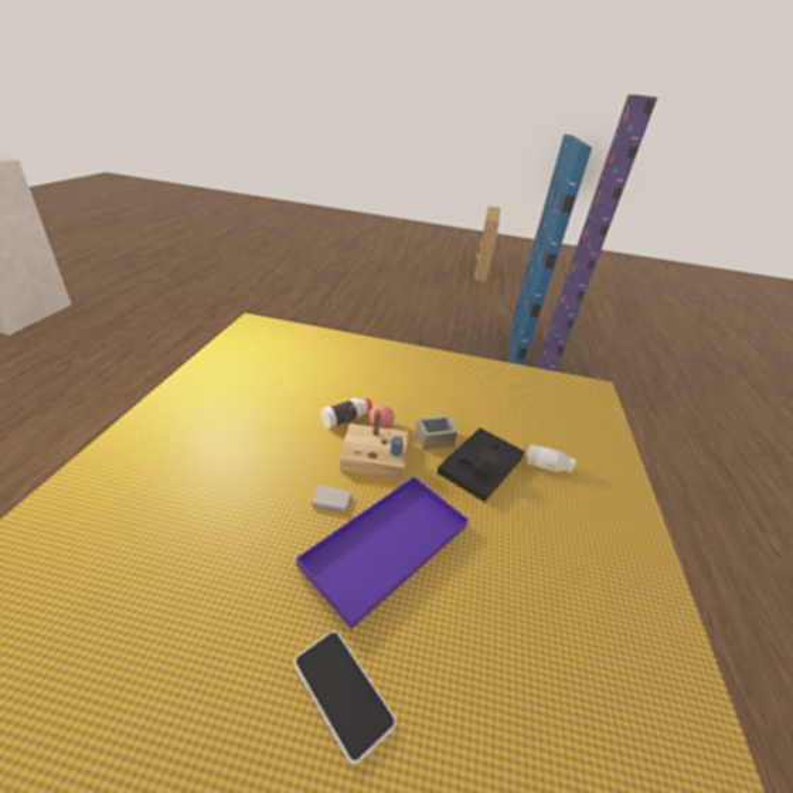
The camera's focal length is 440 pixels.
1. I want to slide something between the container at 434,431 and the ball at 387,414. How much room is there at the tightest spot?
~5.0 cm
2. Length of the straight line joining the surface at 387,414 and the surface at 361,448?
~10.9 cm
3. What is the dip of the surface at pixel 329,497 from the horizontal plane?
~2 deg
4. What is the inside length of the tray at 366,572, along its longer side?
~27.2 cm
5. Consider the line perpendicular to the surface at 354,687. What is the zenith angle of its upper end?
~0 deg
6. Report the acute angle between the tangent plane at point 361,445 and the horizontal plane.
~1 deg
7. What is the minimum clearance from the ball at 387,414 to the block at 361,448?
~1.4 cm
